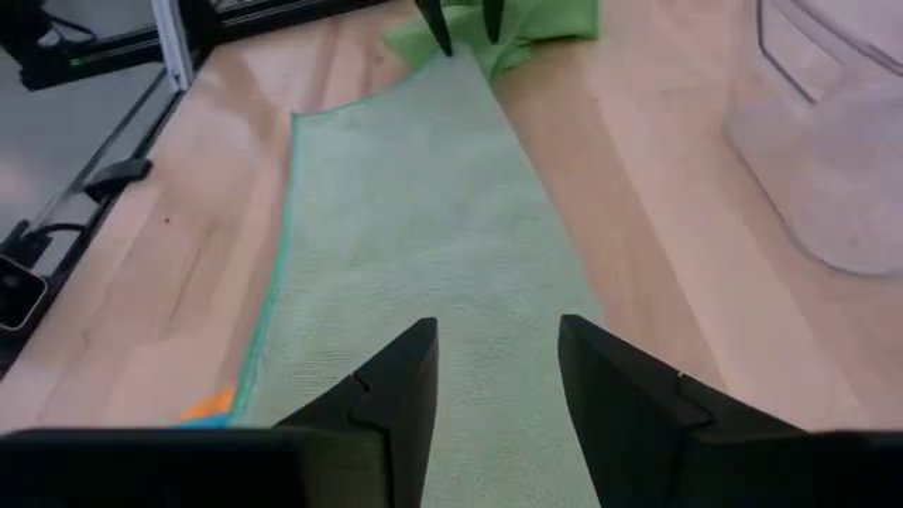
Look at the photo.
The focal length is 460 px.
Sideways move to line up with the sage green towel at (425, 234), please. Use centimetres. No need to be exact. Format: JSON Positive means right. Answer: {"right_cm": -3}
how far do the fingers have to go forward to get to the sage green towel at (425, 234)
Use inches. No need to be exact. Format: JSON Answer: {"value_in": 7}
